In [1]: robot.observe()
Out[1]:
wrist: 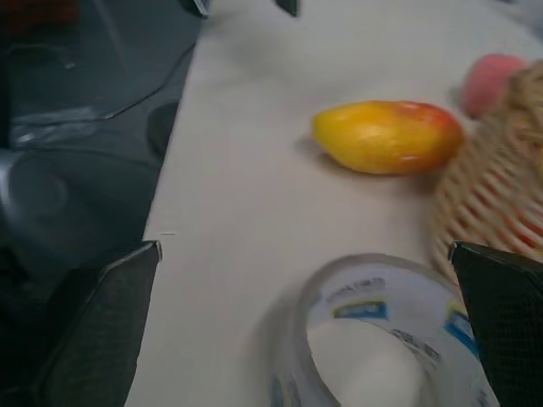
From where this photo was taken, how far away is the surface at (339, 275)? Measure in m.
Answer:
0.190 meters
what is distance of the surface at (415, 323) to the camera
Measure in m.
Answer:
0.206 meters
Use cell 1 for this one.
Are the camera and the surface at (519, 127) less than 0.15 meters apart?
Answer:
nope
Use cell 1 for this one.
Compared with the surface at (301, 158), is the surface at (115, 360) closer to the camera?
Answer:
yep
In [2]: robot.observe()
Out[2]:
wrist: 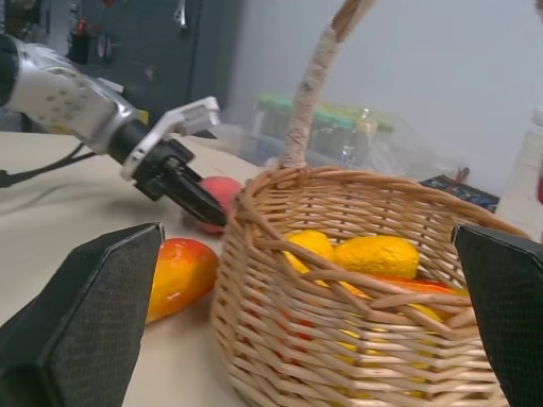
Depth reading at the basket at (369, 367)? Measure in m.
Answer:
0.184 meters
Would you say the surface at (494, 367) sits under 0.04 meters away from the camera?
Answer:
nope
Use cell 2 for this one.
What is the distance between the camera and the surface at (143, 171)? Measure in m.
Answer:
0.391 meters
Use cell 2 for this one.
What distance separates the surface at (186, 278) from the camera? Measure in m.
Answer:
0.276 meters
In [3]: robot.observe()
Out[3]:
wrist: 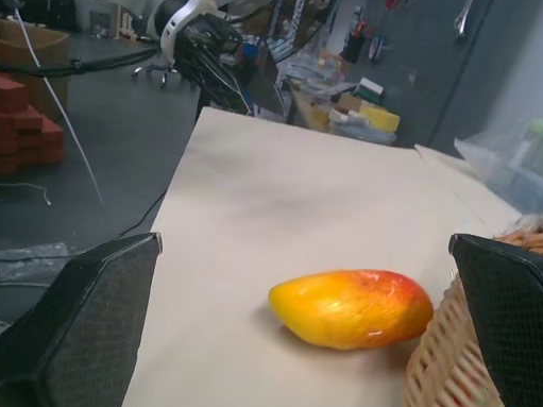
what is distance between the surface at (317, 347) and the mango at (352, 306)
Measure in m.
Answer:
0.050 meters
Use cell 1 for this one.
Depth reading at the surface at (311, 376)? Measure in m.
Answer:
0.146 meters
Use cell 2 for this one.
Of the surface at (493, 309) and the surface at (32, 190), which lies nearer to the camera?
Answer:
the surface at (493, 309)
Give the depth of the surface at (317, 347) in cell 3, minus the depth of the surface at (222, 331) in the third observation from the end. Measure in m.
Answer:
0.082 meters
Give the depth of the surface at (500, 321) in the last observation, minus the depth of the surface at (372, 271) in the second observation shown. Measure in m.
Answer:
-0.239 meters
